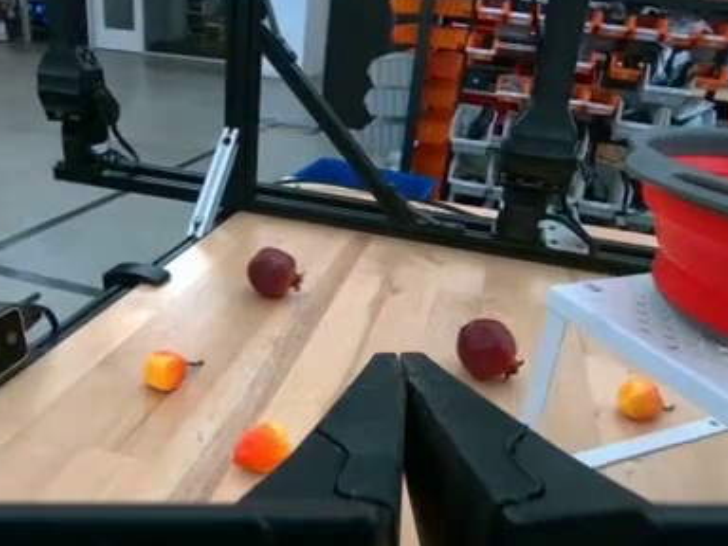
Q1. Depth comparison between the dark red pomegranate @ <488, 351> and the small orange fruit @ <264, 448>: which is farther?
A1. dark red pomegranate

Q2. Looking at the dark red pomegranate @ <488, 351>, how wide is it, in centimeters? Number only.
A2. 4.6

